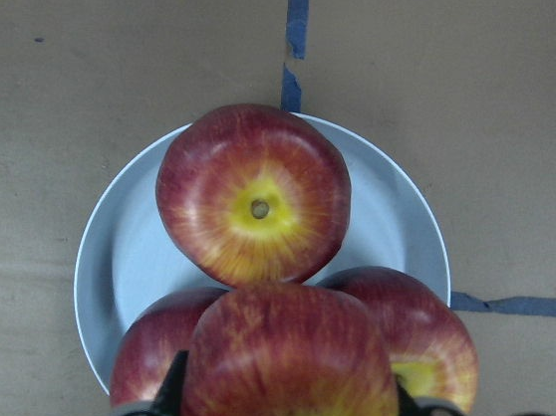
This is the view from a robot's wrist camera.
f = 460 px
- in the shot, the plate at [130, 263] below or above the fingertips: above
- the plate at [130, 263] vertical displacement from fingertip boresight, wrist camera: 2.1 centimetres up
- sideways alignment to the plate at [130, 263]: 6.9 centimetres to the left
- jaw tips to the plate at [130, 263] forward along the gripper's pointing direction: 8.0 centimetres
